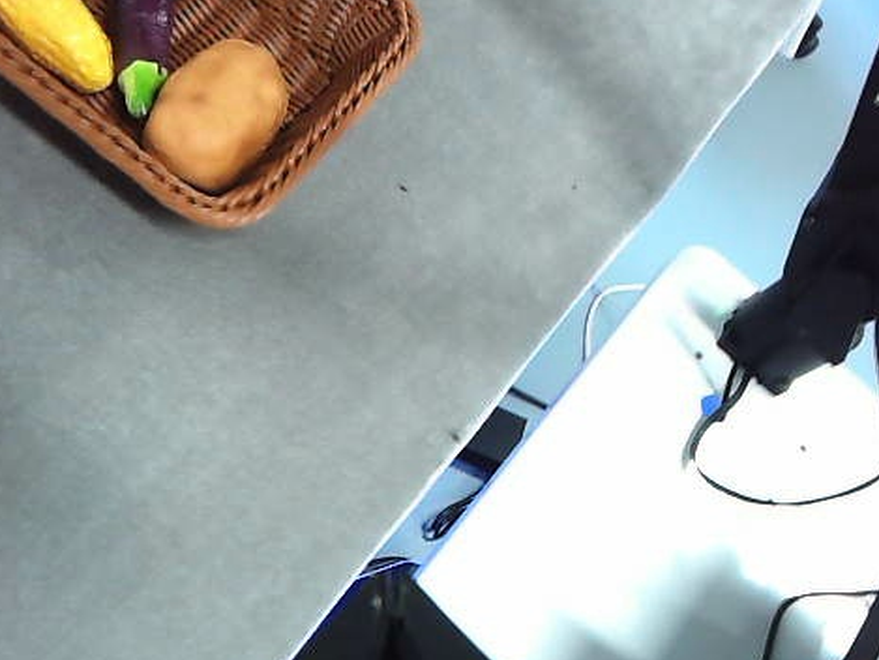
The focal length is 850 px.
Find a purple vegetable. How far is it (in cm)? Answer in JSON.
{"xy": [137, 81], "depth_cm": 45.2}
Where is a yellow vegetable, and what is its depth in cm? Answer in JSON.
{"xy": [49, 21], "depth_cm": 43.0}
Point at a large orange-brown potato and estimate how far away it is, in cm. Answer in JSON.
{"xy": [220, 109], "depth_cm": 44.6}
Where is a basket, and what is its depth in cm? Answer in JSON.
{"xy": [342, 36], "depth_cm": 50.4}
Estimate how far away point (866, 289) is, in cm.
48.3
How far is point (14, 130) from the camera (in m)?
0.461
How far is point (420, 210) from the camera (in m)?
0.531
